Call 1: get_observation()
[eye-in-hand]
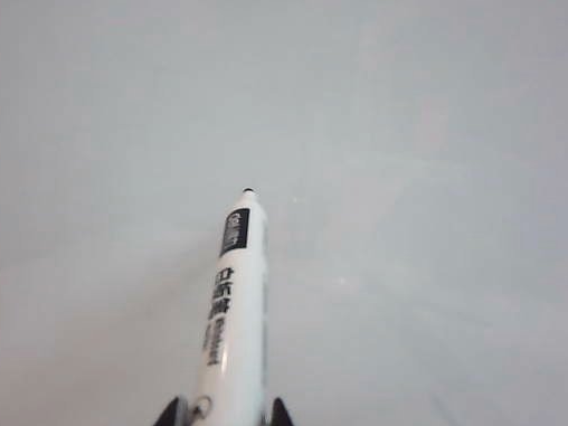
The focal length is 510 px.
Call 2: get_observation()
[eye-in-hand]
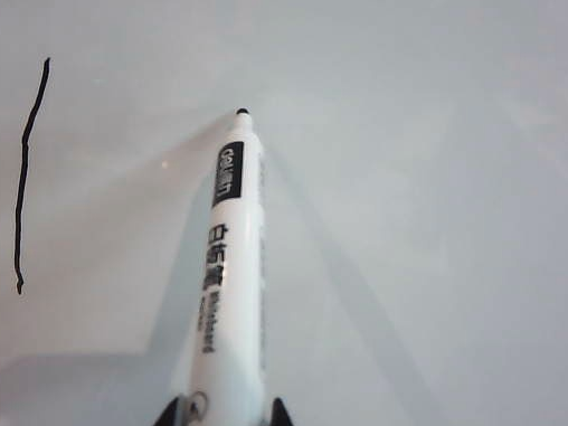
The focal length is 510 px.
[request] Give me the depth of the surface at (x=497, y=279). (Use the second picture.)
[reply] About 212 mm
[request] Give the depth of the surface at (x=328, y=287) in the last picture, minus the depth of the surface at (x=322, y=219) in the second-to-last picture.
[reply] -528 mm
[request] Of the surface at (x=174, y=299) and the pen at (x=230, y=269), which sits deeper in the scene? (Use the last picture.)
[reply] The surface at (x=174, y=299)
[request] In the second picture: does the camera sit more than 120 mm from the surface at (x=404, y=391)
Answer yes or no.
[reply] Yes
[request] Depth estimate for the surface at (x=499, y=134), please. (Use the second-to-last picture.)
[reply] About 680 mm
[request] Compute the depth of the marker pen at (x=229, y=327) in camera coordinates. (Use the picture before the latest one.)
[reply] About 115 mm
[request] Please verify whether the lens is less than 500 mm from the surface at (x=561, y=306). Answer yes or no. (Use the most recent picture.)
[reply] Yes
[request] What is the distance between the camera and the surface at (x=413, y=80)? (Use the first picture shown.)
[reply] About 681 mm
